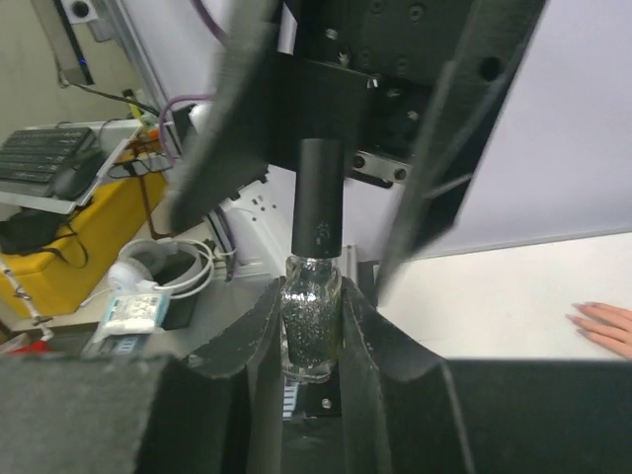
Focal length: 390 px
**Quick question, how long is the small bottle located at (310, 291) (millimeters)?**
71 millimeters, roughly.

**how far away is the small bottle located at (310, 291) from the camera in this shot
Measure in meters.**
That's 0.109 meters.

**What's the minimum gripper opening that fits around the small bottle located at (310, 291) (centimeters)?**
Somewhere near 1.5 centimeters.

